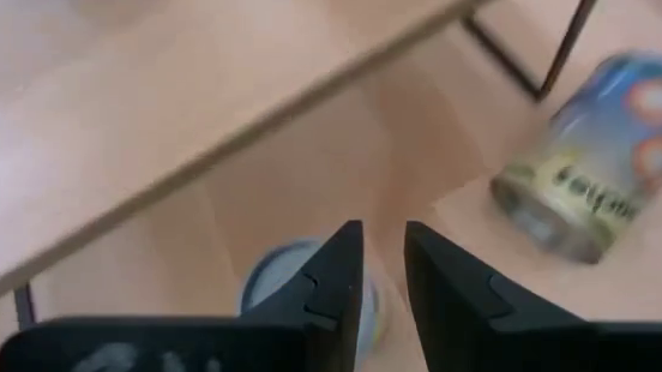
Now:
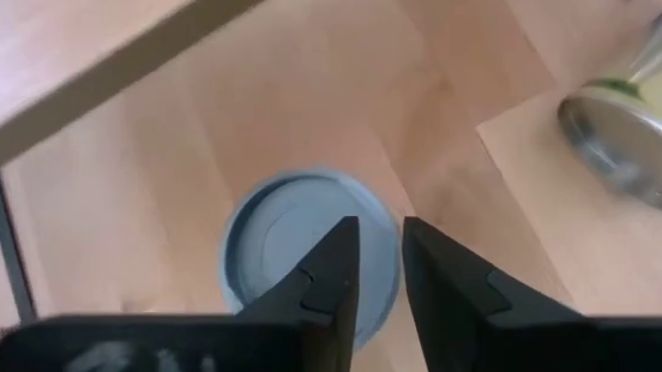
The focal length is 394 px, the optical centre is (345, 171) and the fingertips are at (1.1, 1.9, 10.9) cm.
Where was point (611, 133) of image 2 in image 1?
[530, 204]
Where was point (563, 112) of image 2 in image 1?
[494, 189]
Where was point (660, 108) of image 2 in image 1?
[548, 186]
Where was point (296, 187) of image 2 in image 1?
[291, 254]
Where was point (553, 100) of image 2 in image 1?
[486, 180]
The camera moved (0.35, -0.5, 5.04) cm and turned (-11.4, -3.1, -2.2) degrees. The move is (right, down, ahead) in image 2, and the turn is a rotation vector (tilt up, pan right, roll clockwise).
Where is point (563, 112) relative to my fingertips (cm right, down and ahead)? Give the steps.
Match in image 1: (494, 189)
Lens distortion: small
Corrected for the turn = (494, 189) rotated by (11.4, 3.1, 2.2) degrees = (521, 116)
Parallax in x = 521 - 563 = -42 px
Pixels from centre = 521 - 345 = 176 px
Depth = (focal length · move right - pixels from centre · move ahead) / parallax = (394 · 0.35 - 176 · 5.04) / (-42) = (137.9 - 887.04) / (-42) = -749.14 / (-42) = 17.8 cm
Right of the camera = (x - centre x) · depth / focal length = (563 - 345) · 17.8 / 394 = 9.8 cm
Down from the camera = (y - centre y) · depth / focal length = (112 - 171) · 17.8 / 394 = -2.7 cm
From the fingertips = (right, down, depth) - fingertips = (9.8, -2.7, 17.8) - (1.1, 1.9, 10.9) = (8.7, -4.6, 6.9) cm
If I closed now, would that point be between the fingertips? no
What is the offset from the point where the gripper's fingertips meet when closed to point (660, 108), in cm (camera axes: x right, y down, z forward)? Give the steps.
Match in image 1: (548, 186)
Lens distortion: small
Corrected for the turn = (548, 186) rotated by (11.4, 3.1, 2.2) degrees = (579, 115)
Parallax in x = 579 - 660 = -81 px
Pixels from centre = 579 - 345 = 234 px
Depth = (focal length · move right - pixels from centre · move ahead) / parallax = (394 · 0.35 - 234 · 5.04) / (-81) = (137.9 - 1179.36) / (-81) = -1041.46 / (-81) = 12.9 cm
Right of the camera ≈ 10.5 cm
Down from the camera ≈ -2.1 cm
From the fingertips = (right, down, depth) - fingertips = (10.5, -2.1, 12.9) - (1.1, 1.9, 10.9) = (9.4, -4.0, 2.0) cm
If I closed now, would that point be between the fingertips? no
